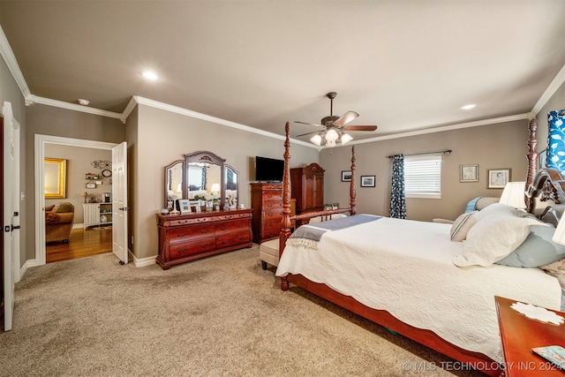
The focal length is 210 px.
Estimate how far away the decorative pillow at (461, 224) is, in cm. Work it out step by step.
Endpoints: (473, 211), (455, 241)
Physical size ≈ 34.2 cm
Size in pixels = sqrt((473 - 455)^2 + (241 - 211)^2) = 35 px
Depth = focal length * physical size / size in pixels = 210 * 34.2 / 35 = 205.2 cm
